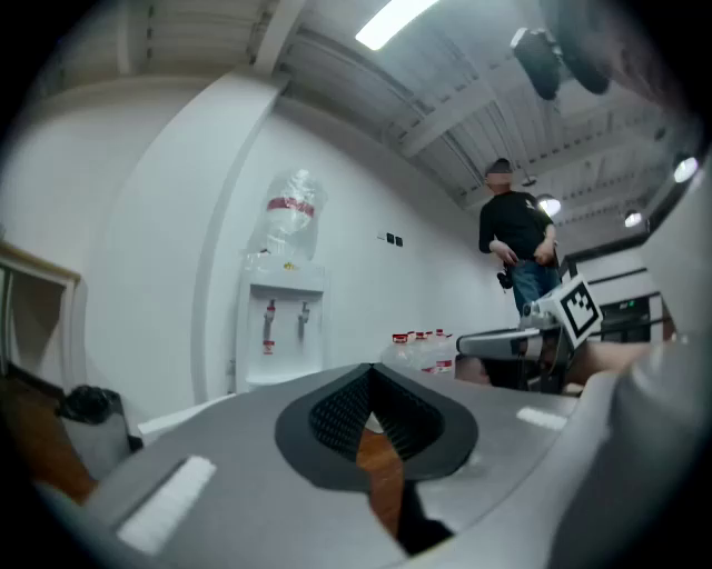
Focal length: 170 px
Give the depth of the dispenser located at column 283, row 332 relative to the camera. Answer in metres. Number only.
0.52
Is point column 359, row 215 farther from the camera than point column 320, row 231, or is it the other way around?
point column 359, row 215
Along the viewing direction, how far away is point column 356, row 226? Answer in metres. Number only.
1.35
how much further back is point column 433, row 207 compared to point column 408, row 191
Answer in metres. Number only.
0.36
For this image, determine the depth of point column 317, row 136. Answer in metres. Number only.
1.24
